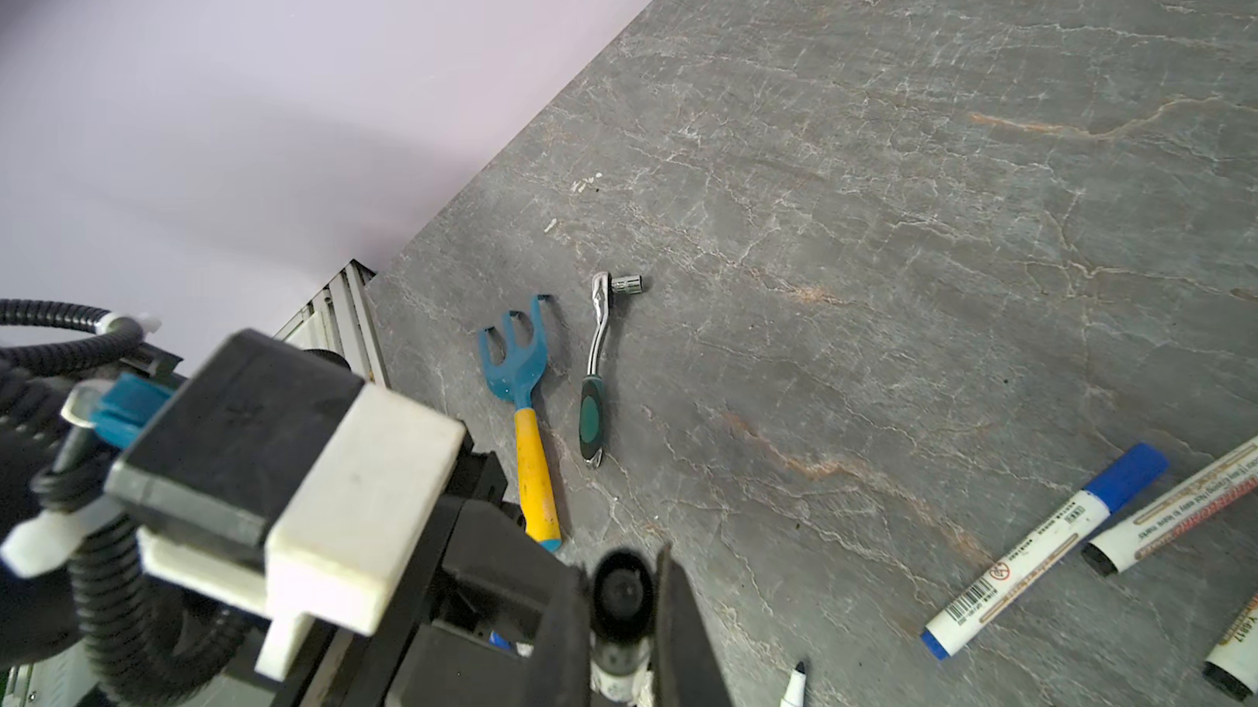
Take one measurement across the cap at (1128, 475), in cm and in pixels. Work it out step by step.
True size ≈ 3.4 cm
Opposite edges: (1100, 499), (1157, 451)
Apparent size = √((1157 − 1100)² + (499 − 451)²) = 75 px
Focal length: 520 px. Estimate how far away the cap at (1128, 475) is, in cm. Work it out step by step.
Depth = focal length × true size ÷ apparent size = 520 × 3.4 ÷ 75 = 23.6 cm
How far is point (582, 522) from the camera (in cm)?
37.3
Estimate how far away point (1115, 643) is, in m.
0.230
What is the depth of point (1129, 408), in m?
0.264
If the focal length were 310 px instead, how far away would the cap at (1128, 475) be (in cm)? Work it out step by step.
Depth = focal length × true size ÷ apparent size = 310 × 3.4 ÷ 75 = 14.1 cm
